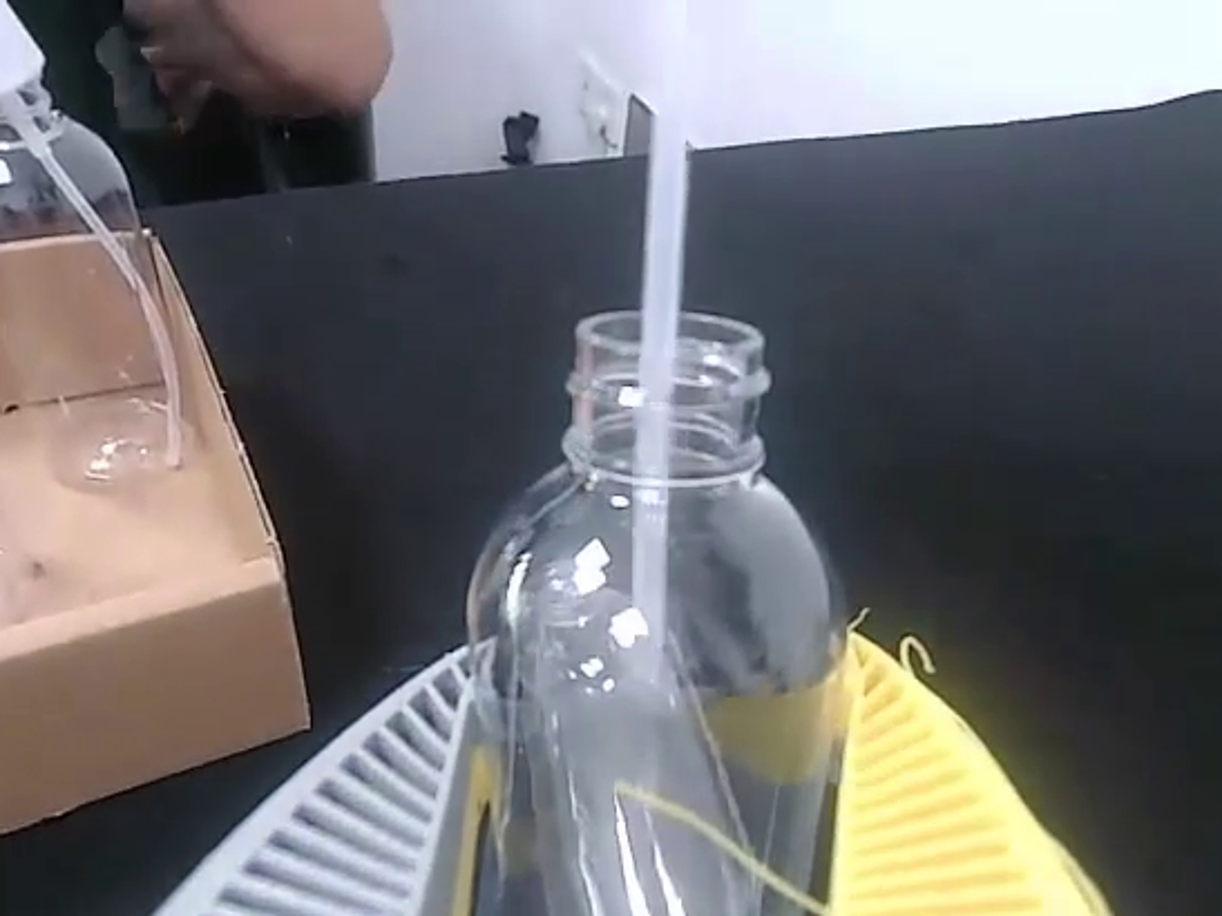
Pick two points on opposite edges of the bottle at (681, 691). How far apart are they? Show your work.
Actual size ≈ 4.1 cm
Edge pixels: (475, 693), (843, 691)
Apparent size = √((843 − 475)² + (693 − 691)²) = 368 px
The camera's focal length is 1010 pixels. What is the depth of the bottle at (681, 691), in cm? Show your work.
Depth = focal length × actual size ÷ apparent size = 1010 × 4.1 ÷ 368 = 11.3 cm
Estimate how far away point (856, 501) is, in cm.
34.2
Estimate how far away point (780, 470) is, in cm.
35.3
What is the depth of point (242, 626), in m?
0.23
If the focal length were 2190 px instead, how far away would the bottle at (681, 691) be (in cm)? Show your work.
Depth = focal length × actual size ÷ apparent size = 2190 × 4.1 ÷ 368 = 24.4 cm
